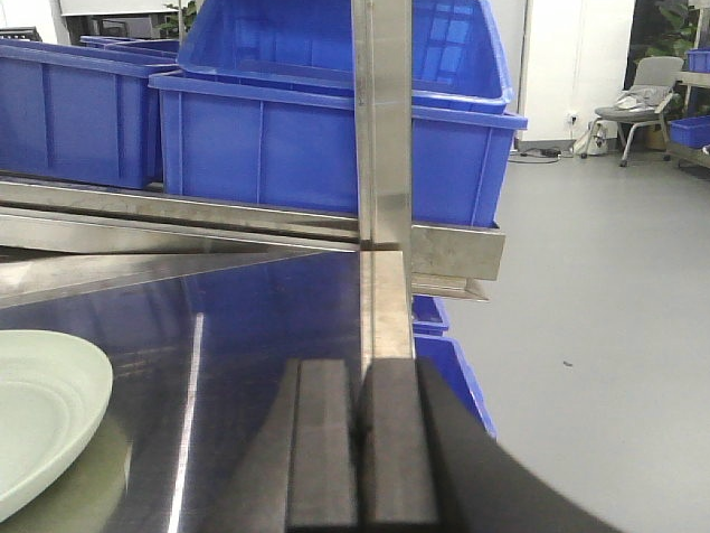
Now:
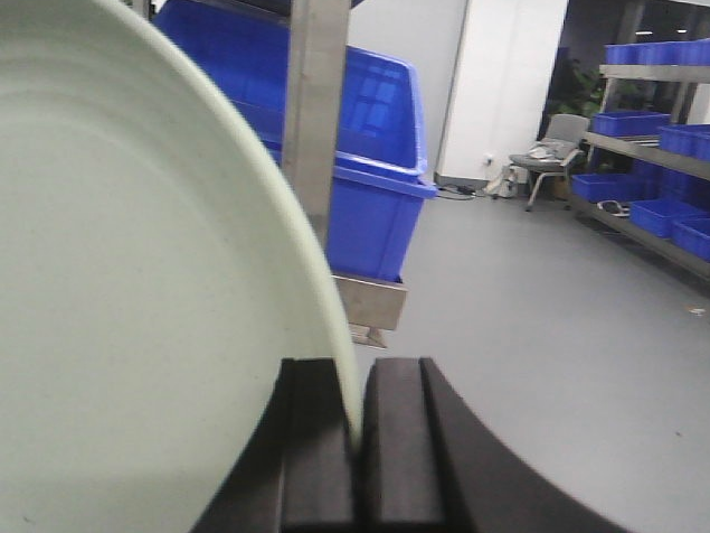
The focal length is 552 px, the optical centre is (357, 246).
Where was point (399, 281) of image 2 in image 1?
[495, 227]
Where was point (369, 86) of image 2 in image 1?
[439, 27]
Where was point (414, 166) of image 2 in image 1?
[499, 96]
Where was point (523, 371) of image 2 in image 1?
[636, 331]
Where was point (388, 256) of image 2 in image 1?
[480, 201]
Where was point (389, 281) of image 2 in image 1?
[484, 227]
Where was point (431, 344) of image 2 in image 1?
[529, 311]
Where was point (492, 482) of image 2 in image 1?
on the gripper
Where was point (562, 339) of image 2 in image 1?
[677, 295]
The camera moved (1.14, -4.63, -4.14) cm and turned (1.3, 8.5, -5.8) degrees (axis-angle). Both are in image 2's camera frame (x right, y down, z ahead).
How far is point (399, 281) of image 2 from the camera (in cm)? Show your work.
In image 1: (495, 227)
Lens distortion: small
With the camera's turn undone = (495, 227) rotated by (-1.3, -8.5, 5.8) degrees = (411, 249)
Disparity in y = 249 - 281 = -32 px
Pixels from centre = 249 - 246 = 3 px
Depth = (focal length * move down - pixels from centre * move ahead) / disparity = (552 * (-4.63) - 3 * (-4.14)) / (-32) = (-2555.76 - (-12.42)) / (-32) = -2543.34 / (-32) = 79.5 cm
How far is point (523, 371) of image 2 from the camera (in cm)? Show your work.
In image 1: (636, 331)
Lens distortion: small
With the camera's turn undone = (636, 331) rotated by (-1.3, -8.5, 5.8) degrees = (531, 361)
Disparity in y = 361 - 371 = -10 px
Pixels from centre = 361 - 246 = 115 px
Depth = (focal length * move down - pixels from centre * move ahead) / disparity = (552 * (-4.63) - 115 * (-4.14)) / (-10) = (-2555.76 - (-476.1)) / (-10) = -2079.66 / (-10) = 208.0 cm
